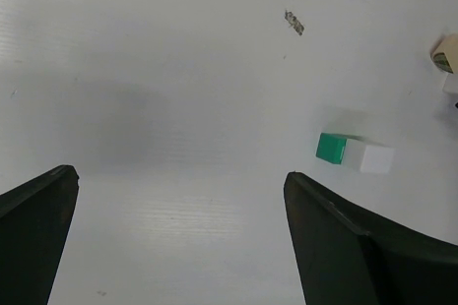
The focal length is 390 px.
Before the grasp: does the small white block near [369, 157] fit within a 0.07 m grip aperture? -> yes
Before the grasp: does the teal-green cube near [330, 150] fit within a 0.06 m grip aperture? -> yes
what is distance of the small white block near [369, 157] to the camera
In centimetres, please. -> Its depth is about 40.7 cm.
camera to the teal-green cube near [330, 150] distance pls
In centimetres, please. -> Somewhere near 43.5 cm.
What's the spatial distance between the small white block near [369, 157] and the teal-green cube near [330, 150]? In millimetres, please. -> I'd say 43 mm.
